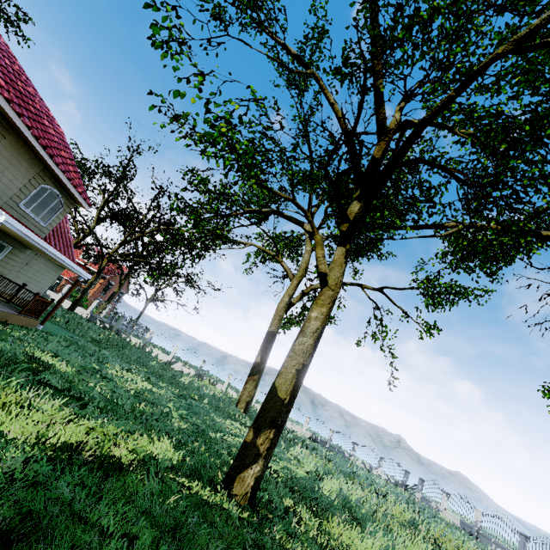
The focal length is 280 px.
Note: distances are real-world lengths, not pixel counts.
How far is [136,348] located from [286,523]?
70.1 feet

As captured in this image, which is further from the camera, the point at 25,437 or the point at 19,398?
the point at 19,398

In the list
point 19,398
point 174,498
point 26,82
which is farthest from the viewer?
point 26,82

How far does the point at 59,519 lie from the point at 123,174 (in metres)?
32.9

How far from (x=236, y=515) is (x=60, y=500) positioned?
353cm

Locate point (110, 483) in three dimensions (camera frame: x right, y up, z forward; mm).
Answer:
(-2469, -3126, 4125)

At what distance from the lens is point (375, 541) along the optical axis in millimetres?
7141

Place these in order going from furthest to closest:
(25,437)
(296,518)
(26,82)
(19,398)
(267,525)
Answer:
(26,82), (296,518), (267,525), (19,398), (25,437)

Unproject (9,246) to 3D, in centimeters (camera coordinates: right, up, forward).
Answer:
(-1209, 131, 1250)

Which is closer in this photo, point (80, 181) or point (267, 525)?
point (267, 525)

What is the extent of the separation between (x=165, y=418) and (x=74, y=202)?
12.5 m

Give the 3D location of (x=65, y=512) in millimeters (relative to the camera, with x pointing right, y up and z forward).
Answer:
(-2455, -2788, 3227)

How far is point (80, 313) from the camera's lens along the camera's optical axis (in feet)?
92.9

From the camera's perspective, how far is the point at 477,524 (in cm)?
2136

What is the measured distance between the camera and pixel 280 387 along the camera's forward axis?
283 inches

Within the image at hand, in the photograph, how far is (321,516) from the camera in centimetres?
734

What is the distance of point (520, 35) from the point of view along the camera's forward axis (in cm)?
609

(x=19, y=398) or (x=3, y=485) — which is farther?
(x=19, y=398)

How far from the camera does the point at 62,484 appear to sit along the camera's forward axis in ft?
11.5

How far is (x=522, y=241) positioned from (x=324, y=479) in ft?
41.1

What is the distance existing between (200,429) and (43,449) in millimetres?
6607

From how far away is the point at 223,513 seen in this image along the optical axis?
201 inches

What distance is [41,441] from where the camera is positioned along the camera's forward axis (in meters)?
4.38
